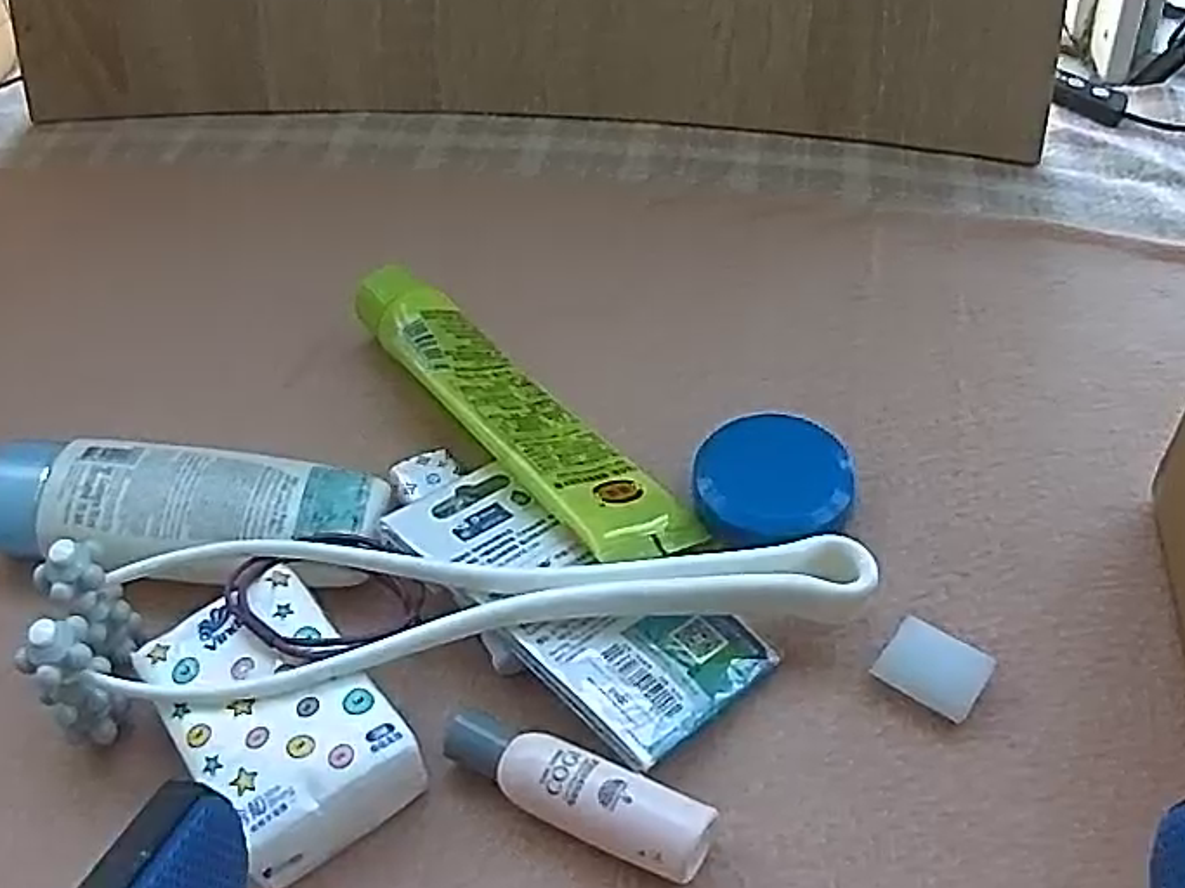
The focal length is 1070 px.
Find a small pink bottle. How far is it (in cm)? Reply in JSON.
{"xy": [595, 795], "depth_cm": 24.8}
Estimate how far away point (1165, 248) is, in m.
0.416
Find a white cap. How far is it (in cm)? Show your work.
Position in the image: (934, 670)
Edges: (887, 641), (980, 695)
Size in the image = sqrt((980 - 887)^2 + (695 - 641)^2) = 108 px
Physical size ≈ 2.9 cm
Distance = focal length * physical size / size in the image = 1070 * 2.9 / 108 = 28.7 cm
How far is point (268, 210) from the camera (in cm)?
43.7
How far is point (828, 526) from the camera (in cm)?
31.2
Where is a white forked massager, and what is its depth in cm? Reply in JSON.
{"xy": [517, 592], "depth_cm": 27.9}
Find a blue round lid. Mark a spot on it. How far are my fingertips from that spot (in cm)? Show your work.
Where the fingertips would meet: at (701, 779), depth ≈ 12.9 cm
Blue round lid: at (772, 474), depth ≈ 32.2 cm
Ahead = object depth - fingertip depth = 32.2 - 12.9 = 19.3 cm
Right of the fingertips ≈ 2.3 cm
Down from the fingertips ≈ -3.9 cm
Distance = sqrt(ahead^2 + right^2 + down^2) = sqrt(19.3^2 + 2.3^2 + (-3.9)^2) = 19.8 cm
